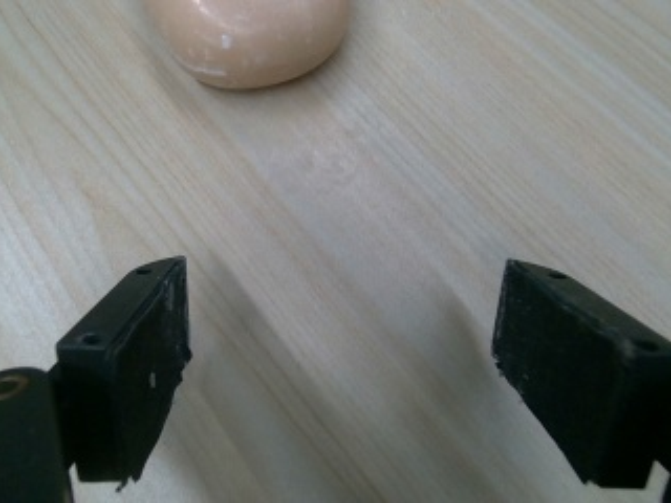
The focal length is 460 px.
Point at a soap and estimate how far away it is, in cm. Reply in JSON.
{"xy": [246, 45], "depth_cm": 11.1}
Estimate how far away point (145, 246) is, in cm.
12.0
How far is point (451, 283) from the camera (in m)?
0.117
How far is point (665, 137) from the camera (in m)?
0.127
